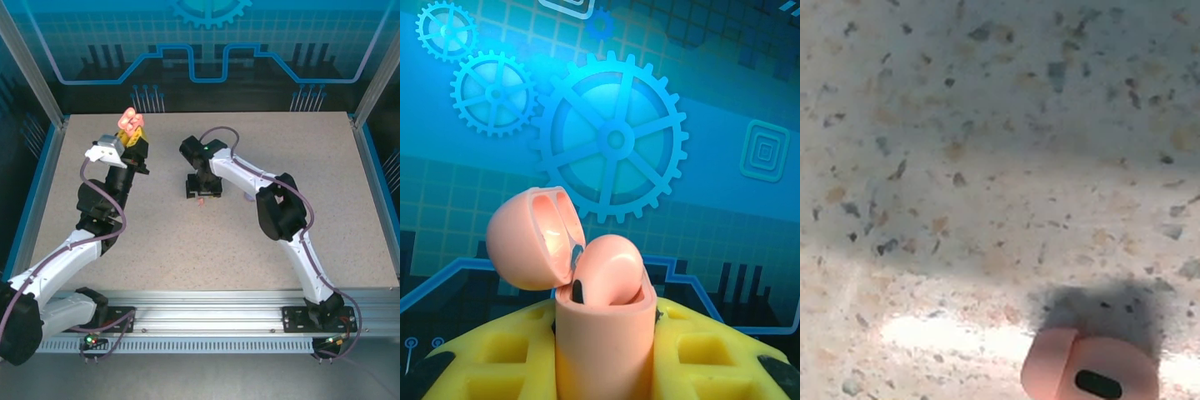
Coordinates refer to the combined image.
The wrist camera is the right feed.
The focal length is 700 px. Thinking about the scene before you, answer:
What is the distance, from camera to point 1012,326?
0.378ft

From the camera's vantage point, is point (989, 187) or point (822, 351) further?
point (822, 351)

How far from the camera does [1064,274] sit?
0.109m

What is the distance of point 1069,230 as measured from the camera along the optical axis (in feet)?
0.349

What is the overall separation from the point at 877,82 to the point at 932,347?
46 millimetres

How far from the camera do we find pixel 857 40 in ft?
0.338

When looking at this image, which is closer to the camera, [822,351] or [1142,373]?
[1142,373]

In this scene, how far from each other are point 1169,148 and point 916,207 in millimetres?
40

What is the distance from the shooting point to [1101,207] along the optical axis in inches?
4.07

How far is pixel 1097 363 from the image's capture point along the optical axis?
103 millimetres

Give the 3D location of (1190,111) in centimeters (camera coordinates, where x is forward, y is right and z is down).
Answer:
(9.5, 2.7, -1.2)

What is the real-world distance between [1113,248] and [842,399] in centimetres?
5.9

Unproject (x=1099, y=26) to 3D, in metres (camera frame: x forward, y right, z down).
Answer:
(0.093, 0.014, -0.024)

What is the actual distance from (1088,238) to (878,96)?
3.8cm

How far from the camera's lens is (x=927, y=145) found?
10.7 cm

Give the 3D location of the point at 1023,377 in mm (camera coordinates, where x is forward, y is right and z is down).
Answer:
(108, 4, 27)

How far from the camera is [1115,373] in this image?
10.1 centimetres

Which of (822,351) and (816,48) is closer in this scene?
(816,48)

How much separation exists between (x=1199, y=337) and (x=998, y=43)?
0.055 metres

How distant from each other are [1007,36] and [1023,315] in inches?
1.77

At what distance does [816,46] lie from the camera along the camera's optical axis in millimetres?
105
